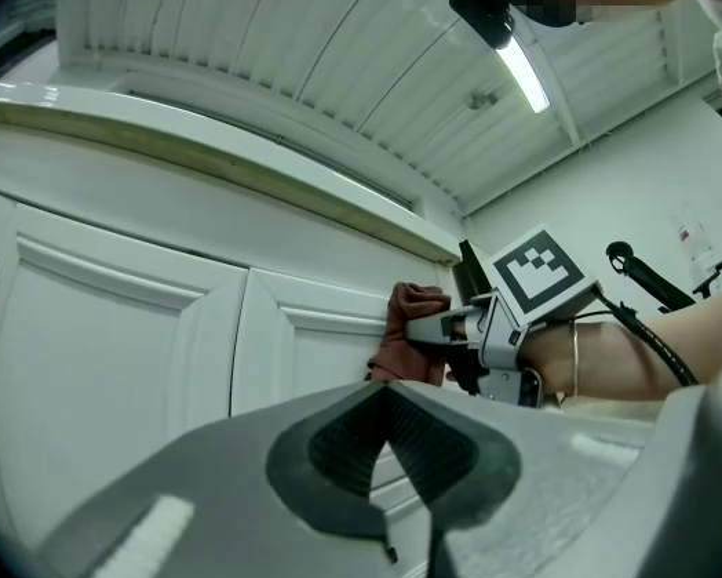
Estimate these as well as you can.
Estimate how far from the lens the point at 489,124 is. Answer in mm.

~1682mm

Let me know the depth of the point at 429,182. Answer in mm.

~2623mm

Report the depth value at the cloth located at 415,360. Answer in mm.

~222mm

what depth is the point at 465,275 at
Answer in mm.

~1944mm

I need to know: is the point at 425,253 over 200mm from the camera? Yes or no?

Yes

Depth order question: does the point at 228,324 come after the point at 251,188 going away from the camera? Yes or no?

No

